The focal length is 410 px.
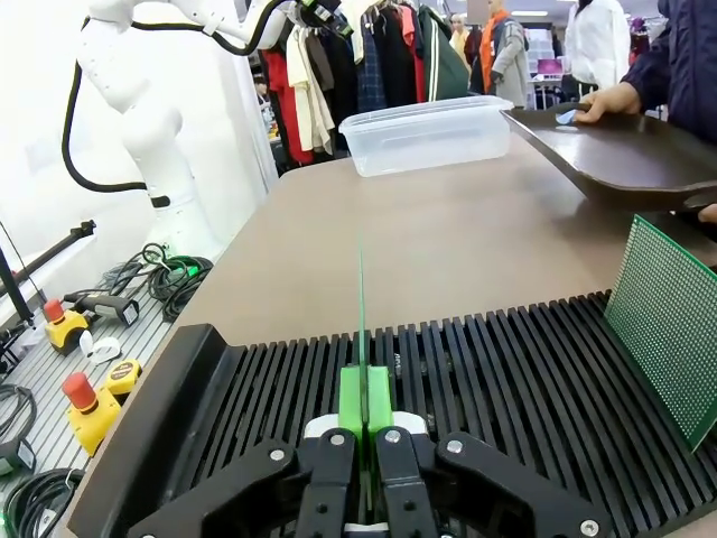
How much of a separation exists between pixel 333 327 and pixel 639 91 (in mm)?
658

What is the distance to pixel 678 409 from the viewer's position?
6.02 inches

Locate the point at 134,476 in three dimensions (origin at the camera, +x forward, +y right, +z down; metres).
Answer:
(0.165, -0.113, 0.100)

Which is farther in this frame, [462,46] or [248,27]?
[462,46]

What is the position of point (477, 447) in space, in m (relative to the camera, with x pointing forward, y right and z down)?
(0.099, 0.032, 0.046)

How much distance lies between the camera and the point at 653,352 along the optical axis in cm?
18.2

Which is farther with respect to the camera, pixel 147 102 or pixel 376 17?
pixel 376 17

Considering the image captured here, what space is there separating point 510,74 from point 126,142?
2985 millimetres

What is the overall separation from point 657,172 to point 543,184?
0.194 m

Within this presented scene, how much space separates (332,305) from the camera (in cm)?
36.1

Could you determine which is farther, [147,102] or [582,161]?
[147,102]

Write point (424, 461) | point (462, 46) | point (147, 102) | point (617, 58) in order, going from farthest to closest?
1. point (462, 46)
2. point (617, 58)
3. point (147, 102)
4. point (424, 461)

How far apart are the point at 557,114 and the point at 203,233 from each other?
0.775 meters

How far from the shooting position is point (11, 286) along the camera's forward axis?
505 mm

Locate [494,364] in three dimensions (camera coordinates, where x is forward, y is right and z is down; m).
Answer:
(0.226, 0.080, 0.051)

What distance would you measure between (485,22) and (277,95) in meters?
2.061

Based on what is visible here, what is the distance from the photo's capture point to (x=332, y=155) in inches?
79.46

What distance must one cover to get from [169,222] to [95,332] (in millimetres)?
292

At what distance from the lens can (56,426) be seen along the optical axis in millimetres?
450

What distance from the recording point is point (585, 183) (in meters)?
0.332

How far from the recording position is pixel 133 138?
2.318ft

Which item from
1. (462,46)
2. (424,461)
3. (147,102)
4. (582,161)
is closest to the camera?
(424,461)

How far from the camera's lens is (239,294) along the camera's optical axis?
0.418 meters
